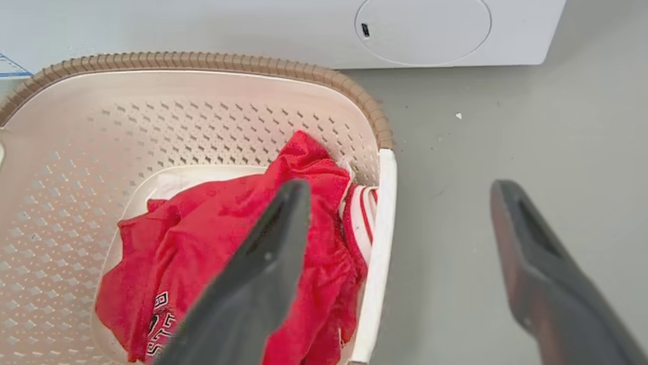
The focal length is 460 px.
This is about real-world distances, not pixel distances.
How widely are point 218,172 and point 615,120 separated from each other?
1.266 ft

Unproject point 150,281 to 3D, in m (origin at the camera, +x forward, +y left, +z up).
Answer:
(0.402, 0.141, -0.081)

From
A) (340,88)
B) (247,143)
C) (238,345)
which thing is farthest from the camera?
(247,143)

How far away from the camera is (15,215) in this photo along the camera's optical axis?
385mm

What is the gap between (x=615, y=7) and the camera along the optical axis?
44.1 cm

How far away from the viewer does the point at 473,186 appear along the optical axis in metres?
0.414

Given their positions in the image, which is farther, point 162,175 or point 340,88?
point 162,175

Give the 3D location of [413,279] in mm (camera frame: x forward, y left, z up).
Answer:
(400, -78, -84)

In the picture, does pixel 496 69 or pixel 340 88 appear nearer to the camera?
pixel 340 88

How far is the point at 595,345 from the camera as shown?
65 mm

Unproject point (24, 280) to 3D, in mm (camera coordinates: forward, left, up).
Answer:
(389, 231, -75)

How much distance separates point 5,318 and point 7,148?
0.126m

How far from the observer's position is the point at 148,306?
15.66 inches

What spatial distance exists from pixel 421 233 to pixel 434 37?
0.579 feet

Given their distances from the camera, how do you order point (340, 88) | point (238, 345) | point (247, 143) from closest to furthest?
point (238, 345), point (340, 88), point (247, 143)

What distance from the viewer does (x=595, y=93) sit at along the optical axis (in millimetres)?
414

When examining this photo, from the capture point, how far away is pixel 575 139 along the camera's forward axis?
40.4 centimetres

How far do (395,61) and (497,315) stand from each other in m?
0.250

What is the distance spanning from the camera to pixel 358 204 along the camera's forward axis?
0.361 m

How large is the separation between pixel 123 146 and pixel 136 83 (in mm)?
94

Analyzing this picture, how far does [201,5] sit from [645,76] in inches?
16.44

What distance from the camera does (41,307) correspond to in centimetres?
39.9
